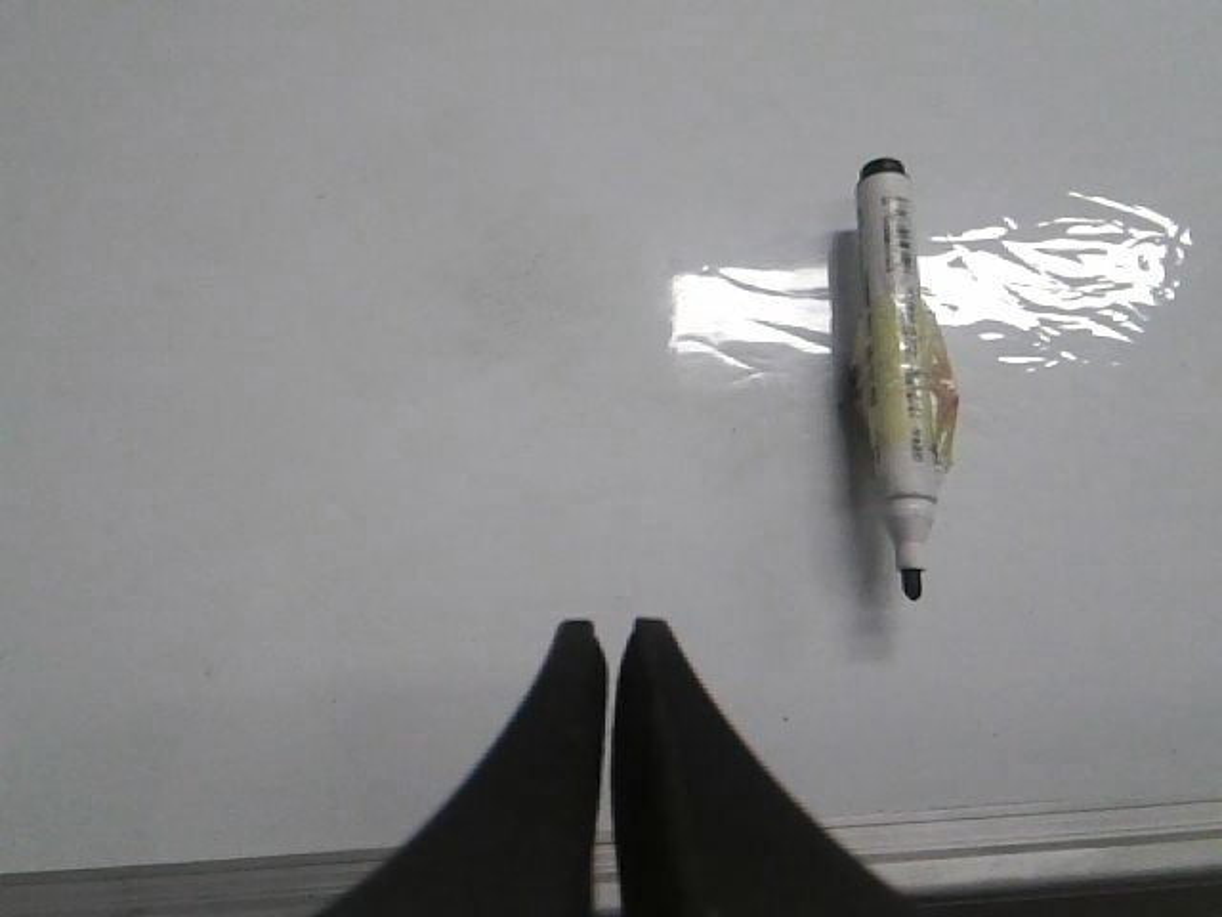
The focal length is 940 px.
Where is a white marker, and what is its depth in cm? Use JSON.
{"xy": [902, 367], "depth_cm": 25.8}
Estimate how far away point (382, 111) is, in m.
0.317
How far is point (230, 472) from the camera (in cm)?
27.4
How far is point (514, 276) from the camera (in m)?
0.295
